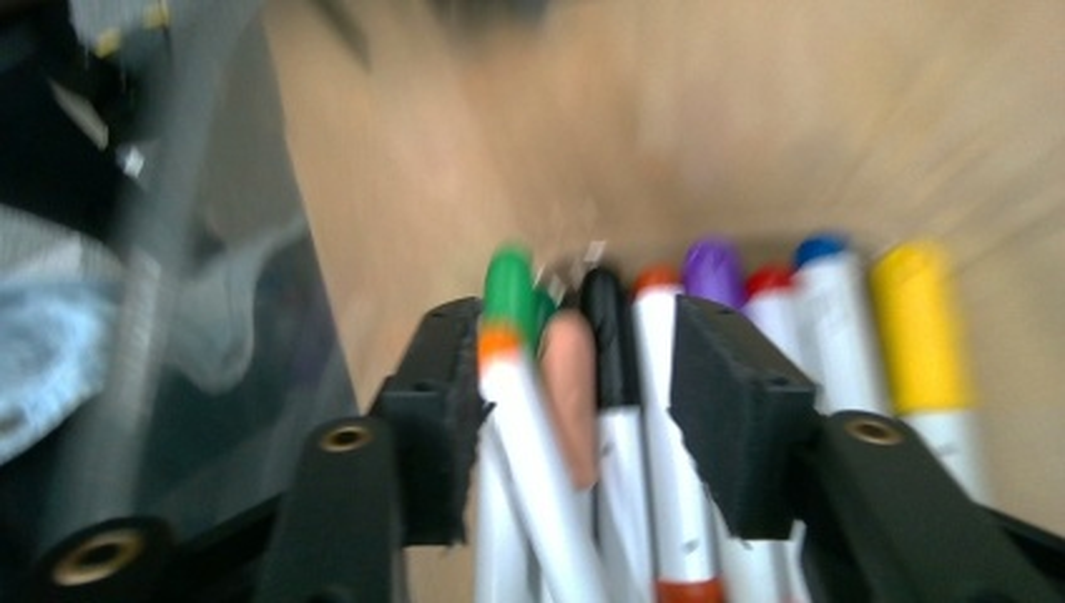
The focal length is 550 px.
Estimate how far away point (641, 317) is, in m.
0.161
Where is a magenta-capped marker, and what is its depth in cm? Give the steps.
Location: (712, 260)
Edge pixels: (684, 272), (742, 272)
Apparent size = 742 - 684 = 58 px
Physical size: about 1.7 cm
Distance from the camera = focal length * physical size / apparent size = 550 * 1.7 / 58 = 16.1 cm
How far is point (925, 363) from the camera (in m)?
0.140
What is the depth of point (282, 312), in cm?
22.3
